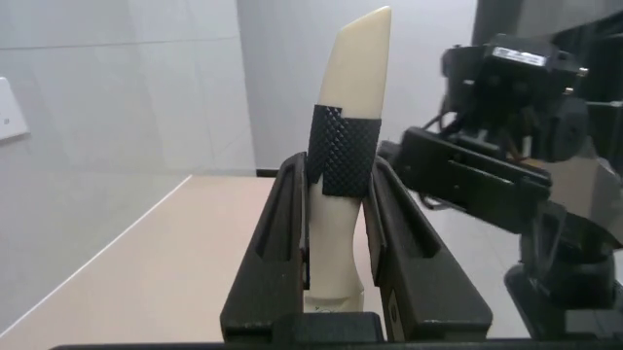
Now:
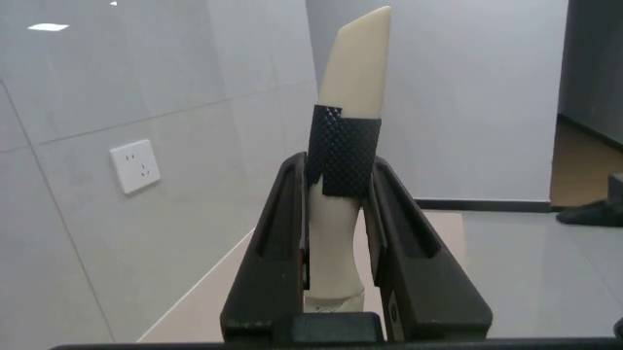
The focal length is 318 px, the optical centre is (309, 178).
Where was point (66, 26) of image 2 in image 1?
out of view
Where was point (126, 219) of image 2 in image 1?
out of view
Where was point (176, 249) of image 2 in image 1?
[61, 221]
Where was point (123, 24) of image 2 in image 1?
out of view
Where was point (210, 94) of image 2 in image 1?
[105, 32]
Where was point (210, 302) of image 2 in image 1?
[109, 282]
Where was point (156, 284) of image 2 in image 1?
[30, 264]
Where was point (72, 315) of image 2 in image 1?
out of view
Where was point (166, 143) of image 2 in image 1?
[40, 86]
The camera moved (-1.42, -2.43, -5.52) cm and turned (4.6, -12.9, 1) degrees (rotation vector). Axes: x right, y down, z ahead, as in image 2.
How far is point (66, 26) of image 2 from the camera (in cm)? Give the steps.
Same point in image 1: out of view, so can't triangulate
Estimated depth: about 44.4 cm
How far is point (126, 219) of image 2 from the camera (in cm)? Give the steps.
Same point in image 1: out of view, so can't triangulate
Estimated depth: about 56.7 cm
